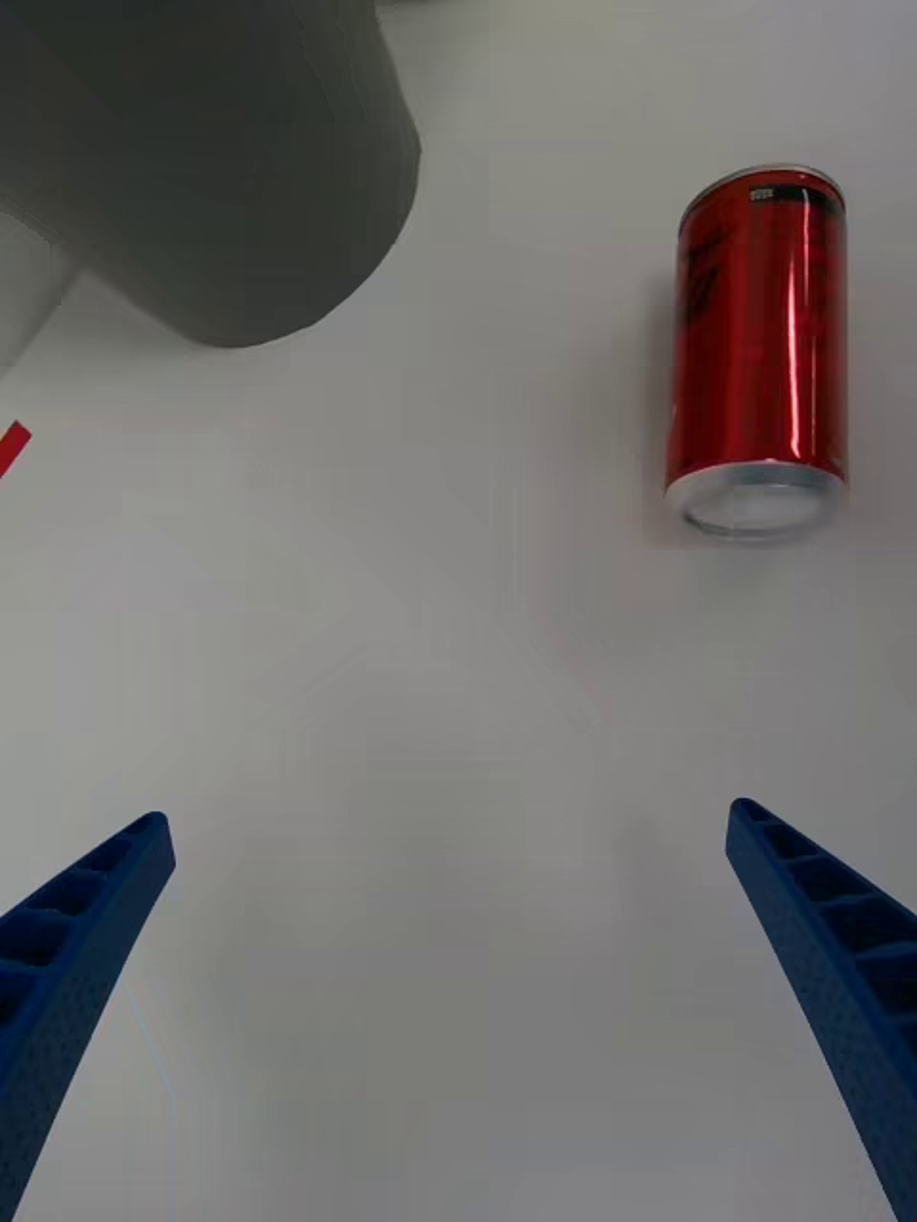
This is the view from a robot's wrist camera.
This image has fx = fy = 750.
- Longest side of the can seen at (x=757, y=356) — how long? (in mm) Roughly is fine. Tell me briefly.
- Around 112 millimeters, longest side.
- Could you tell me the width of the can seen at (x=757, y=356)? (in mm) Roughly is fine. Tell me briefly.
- I'd put it at 49 millimeters.
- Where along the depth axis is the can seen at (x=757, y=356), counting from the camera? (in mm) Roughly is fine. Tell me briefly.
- 213 millimeters or so.
